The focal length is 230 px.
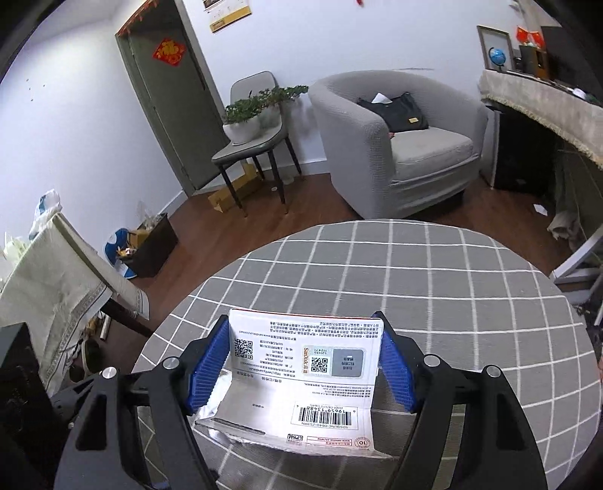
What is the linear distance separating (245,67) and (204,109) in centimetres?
116.2

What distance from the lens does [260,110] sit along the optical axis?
1.122m

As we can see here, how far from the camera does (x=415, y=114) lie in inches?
34.94

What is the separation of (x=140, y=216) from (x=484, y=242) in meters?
1.708

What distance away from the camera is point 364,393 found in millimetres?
93

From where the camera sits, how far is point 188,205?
199.9 centimetres

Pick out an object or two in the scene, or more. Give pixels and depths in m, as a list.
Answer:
- flat white printed cardboard package (302, 374): 0.097 m
- dark bin (155, 245): 1.314 m
- grey checked cloth (434, 302): 0.168 m

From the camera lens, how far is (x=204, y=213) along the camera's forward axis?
5.684 ft

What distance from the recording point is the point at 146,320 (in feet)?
3.353

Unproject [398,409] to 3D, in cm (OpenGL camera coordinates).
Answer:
(6.5, -10.5, -12.0)

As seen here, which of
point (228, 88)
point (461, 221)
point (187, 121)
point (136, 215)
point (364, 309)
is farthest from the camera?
point (187, 121)

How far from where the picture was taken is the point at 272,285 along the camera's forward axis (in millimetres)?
236

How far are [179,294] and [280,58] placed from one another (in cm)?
152.1

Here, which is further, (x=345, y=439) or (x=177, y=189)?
(x=177, y=189)

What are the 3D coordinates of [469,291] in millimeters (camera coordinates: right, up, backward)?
(148, -33, -162)

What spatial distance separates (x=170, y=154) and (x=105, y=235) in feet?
3.402

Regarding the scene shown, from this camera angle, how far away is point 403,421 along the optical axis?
0.112 m

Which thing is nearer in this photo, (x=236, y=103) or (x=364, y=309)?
(x=364, y=309)
